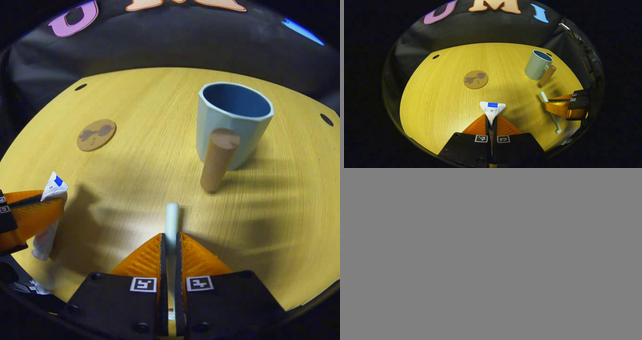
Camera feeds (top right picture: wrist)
1. Tell me the distance between the camera and the cup at (x=537, y=65). (Unit: meters)
roughly 0.173 m
2. The cork coaster at (x=476, y=79): how wide in meters?
roughly 0.075 m
3. Please determine how far apart the round wooden desktop at (x=442, y=98) and the cork coaster at (x=476, y=79) are. (Unit: meters)
roughly 0.120 m
4. The white toothpaste tube at (x=492, y=109) and the round wooden desktop at (x=442, y=98): which of them is farther from the lens?
the round wooden desktop
5. Q: distance between the white toothpaste tube at (x=492, y=109) and the cup at (x=537, y=65) in meters?
roughly 0.173 m
